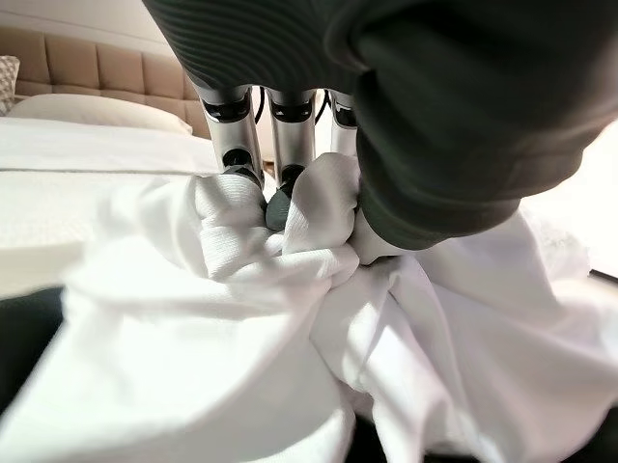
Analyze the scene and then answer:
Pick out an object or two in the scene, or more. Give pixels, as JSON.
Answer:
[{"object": "white garment", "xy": [319, 227]}]

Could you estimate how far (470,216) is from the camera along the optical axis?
71mm

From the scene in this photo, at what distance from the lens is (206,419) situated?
0.318ft

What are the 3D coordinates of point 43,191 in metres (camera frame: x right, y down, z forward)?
(-0.443, -0.092, 0.475)

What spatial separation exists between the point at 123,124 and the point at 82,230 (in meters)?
1.033

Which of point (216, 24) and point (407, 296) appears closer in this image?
point (216, 24)

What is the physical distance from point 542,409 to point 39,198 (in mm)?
628

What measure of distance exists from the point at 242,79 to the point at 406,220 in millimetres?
57

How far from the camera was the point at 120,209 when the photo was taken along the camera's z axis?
4.58 inches

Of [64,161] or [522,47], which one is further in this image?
[64,161]

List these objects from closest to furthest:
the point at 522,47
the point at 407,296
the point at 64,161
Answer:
the point at 522,47 → the point at 407,296 → the point at 64,161

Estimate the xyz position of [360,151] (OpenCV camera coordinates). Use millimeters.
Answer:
(10, -24, 76)

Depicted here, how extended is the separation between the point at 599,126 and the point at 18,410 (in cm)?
18.7

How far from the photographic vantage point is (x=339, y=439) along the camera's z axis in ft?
0.315

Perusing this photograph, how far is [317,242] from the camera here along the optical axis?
0.084m

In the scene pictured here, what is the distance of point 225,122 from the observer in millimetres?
106

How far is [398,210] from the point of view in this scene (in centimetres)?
7.5

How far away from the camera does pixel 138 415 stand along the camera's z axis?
0.101 metres
